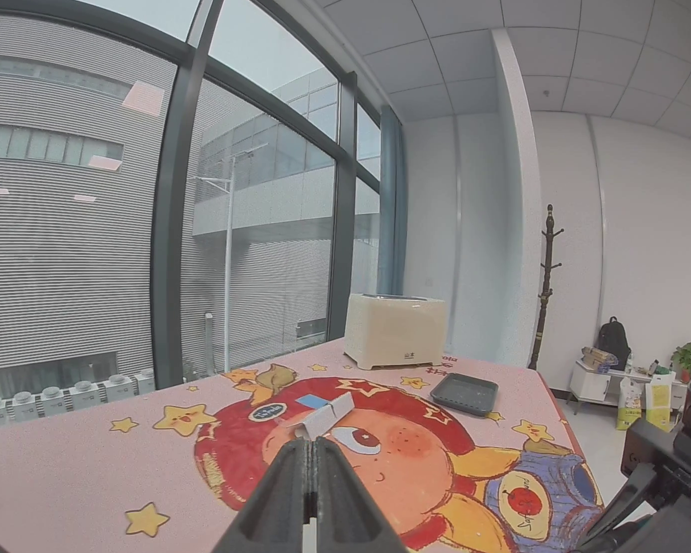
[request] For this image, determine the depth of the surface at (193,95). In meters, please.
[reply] Roughly 0.914 m.
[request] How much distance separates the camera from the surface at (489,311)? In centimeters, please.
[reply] Roughly 248.4 cm.
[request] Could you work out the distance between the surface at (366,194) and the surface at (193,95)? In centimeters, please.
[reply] Roughly 196.6 cm.
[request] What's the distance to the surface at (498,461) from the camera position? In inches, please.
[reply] Roughly 9.8 in.
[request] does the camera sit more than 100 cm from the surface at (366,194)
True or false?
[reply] True.
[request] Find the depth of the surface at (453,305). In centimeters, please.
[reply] Roughly 270.0 cm.
